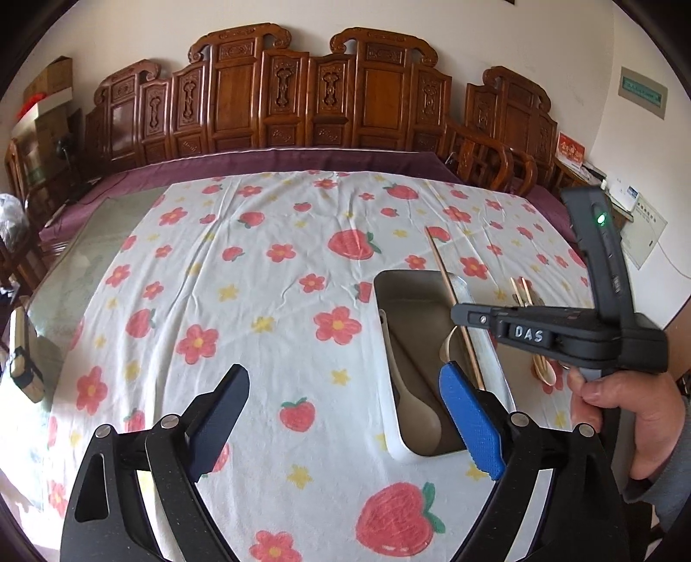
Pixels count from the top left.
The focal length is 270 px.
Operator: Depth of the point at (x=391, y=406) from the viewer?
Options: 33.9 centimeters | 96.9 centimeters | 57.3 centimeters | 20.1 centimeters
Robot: 20.1 centimeters
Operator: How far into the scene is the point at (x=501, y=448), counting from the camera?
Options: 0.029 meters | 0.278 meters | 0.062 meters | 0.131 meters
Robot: 0.062 meters
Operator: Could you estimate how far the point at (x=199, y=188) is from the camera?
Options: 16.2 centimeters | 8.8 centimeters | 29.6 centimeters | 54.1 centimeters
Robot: 54.1 centimeters
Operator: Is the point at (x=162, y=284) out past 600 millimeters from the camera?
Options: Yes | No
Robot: No
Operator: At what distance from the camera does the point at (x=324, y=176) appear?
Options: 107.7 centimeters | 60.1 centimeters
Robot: 60.1 centimeters
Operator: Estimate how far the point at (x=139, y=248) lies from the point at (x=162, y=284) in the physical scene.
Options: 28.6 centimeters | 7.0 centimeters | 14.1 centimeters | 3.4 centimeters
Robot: 14.1 centimeters
